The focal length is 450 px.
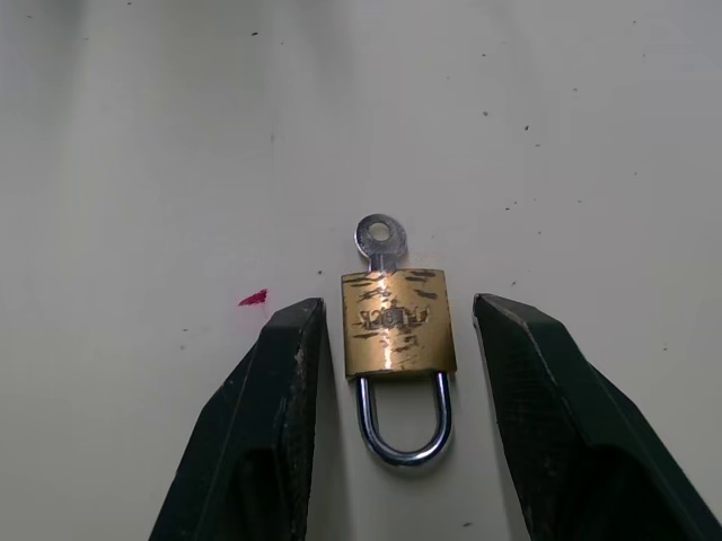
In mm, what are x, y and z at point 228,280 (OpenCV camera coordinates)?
(-31, 2, 108)

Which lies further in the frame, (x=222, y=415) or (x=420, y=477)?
(x=420, y=477)

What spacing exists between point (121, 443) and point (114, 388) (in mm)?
12

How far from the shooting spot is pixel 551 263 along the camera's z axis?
115 mm

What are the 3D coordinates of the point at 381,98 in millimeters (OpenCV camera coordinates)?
(8, -51, 133)

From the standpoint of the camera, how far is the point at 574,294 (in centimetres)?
11.2

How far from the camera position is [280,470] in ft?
0.212

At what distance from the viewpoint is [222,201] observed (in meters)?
0.116

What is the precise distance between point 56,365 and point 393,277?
77 mm

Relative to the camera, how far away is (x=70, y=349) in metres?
0.099

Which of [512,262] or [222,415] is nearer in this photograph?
[222,415]

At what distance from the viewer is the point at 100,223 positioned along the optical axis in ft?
0.364

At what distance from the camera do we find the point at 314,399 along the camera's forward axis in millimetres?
90

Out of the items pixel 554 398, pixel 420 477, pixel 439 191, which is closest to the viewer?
pixel 554 398

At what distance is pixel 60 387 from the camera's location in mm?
96

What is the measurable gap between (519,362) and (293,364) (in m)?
0.040

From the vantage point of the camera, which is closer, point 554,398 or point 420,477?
point 554,398

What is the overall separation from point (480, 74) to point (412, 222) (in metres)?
0.059

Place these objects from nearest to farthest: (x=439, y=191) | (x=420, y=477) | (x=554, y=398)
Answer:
(x=554, y=398), (x=420, y=477), (x=439, y=191)

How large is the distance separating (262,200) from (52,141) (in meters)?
0.060

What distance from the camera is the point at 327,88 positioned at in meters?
0.133

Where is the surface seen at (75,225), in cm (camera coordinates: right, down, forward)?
(-7.0, -1.1, 11.0)

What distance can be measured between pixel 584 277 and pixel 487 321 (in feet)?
0.120
